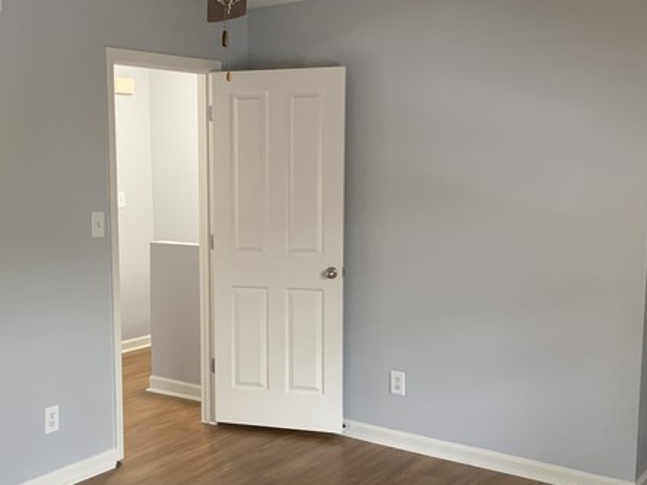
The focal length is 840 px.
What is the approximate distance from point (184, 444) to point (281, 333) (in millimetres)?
835

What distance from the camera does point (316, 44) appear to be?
189 inches

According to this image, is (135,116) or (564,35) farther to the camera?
(135,116)

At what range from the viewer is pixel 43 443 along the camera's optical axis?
3.90 meters

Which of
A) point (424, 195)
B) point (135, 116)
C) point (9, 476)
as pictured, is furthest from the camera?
point (135, 116)

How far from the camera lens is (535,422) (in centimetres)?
425

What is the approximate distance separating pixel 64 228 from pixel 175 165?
2.72 meters

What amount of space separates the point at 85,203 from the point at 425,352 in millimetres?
1958

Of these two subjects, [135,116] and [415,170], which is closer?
[415,170]

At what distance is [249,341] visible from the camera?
4870 mm

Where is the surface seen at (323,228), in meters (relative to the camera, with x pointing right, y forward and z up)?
(0.00, 4.70, 0.08)

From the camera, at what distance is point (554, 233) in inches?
163

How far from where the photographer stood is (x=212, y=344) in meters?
4.97

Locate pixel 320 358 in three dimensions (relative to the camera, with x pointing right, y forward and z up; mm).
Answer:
(-19, 4765, -661)

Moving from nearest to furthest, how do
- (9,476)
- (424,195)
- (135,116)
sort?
(9,476) → (424,195) → (135,116)

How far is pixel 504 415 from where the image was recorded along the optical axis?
171 inches

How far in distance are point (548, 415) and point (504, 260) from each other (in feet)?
2.59

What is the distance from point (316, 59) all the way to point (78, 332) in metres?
2.02

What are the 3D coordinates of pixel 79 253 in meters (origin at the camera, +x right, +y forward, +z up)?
(-1.20, 4.02, -0.05)

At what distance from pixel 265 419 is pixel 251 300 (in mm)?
715

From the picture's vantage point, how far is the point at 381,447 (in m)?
4.67

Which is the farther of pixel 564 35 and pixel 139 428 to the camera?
pixel 139 428

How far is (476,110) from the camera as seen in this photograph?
14.2ft
